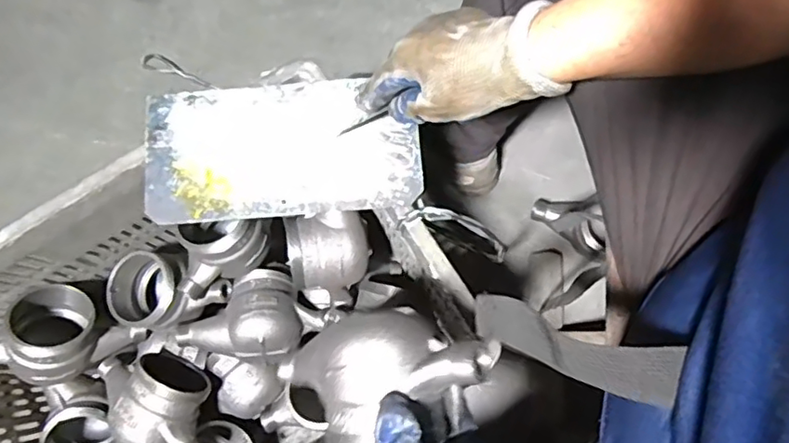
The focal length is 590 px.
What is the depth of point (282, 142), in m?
0.509
